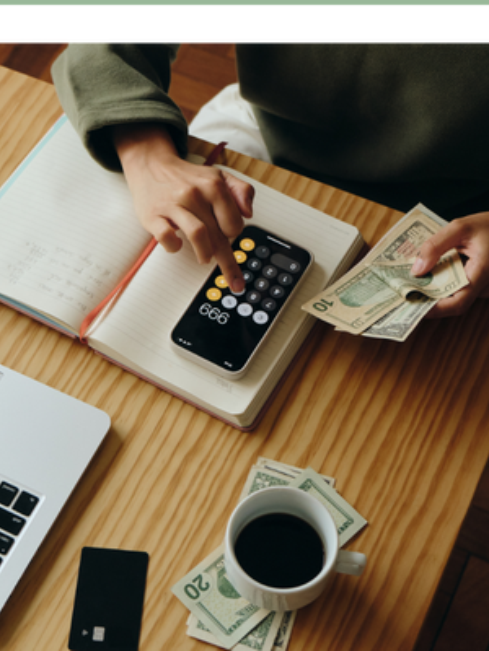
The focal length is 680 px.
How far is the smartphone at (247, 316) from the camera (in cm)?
73.5
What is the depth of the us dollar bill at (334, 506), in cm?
67.8
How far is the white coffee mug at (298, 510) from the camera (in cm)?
58.8
